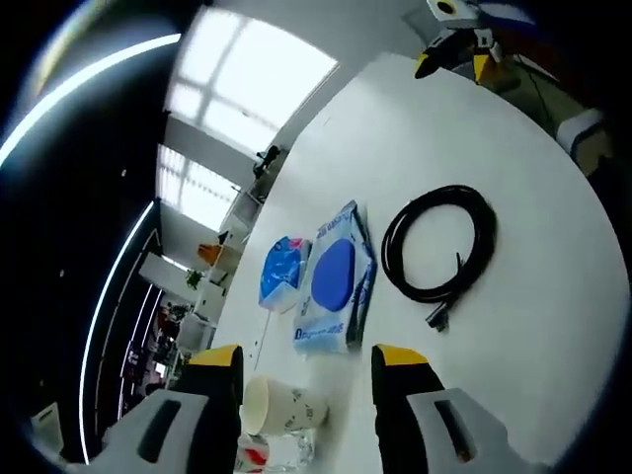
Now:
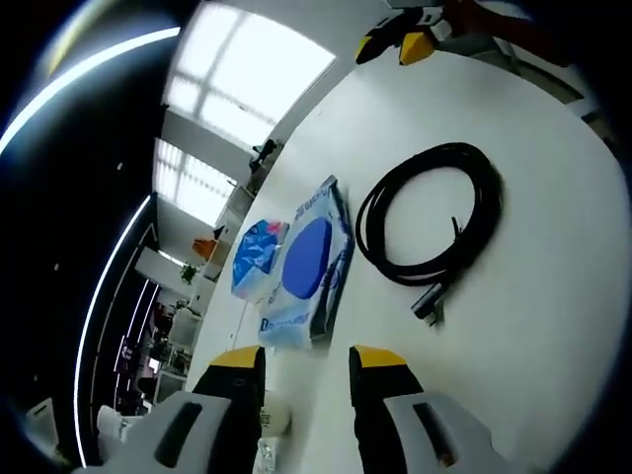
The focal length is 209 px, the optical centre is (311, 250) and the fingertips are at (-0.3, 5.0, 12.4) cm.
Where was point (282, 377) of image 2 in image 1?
[318, 379]
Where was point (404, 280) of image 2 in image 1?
[419, 299]
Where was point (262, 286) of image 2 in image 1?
[290, 299]
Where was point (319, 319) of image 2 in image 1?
[351, 329]
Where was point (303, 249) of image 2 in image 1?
[330, 267]
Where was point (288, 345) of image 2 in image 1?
[322, 351]
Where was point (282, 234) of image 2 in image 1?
[305, 251]
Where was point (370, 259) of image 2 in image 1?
[392, 280]
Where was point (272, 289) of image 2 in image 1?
[302, 302]
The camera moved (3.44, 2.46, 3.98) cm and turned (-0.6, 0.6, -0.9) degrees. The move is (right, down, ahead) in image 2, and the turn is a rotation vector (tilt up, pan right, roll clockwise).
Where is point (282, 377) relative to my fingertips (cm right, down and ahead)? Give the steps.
Match in image 1: (318, 379)
Lens distortion: too large to triangulate
Depth by eye ≈ 20.1 cm
Right of the camera ≈ -3.2 cm
Down from the camera ≈ 14.3 cm
From the fingertips = (right, down, depth) − fingertips = (-3.2, 14.3, 20.1) − (-0.3, 5.0, 12.4) = (-2.9, 9.3, 7.7) cm
Between the fingers? no
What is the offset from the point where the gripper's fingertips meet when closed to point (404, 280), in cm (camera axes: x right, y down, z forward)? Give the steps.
Match in image 1: (419, 299)
Lens distortion: too large to triangulate
Depth by eye ≈ 13.6 cm
Right of the camera ≈ 6.5 cm
Down from the camera ≈ 2.2 cm
From the fingertips = (right, down, depth) − fingertips = (6.5, 2.2, 13.6) − (-0.3, 5.0, 12.4) = (6.8, -2.8, 1.2) cm
Between the fingers? no
